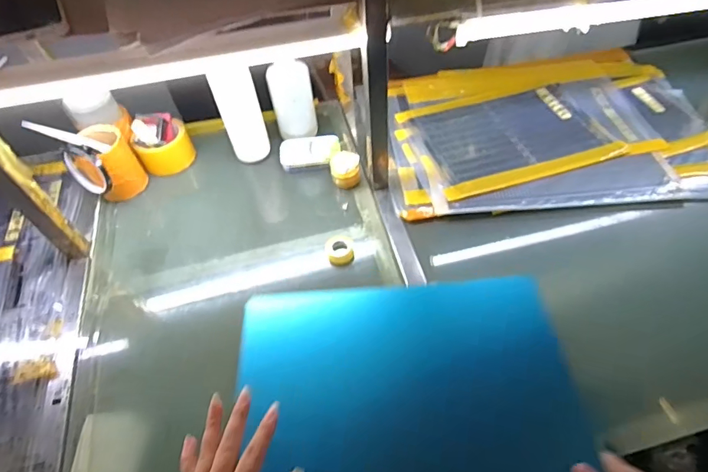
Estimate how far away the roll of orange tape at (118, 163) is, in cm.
77.0
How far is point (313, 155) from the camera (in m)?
0.83
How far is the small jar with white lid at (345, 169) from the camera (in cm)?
79.4
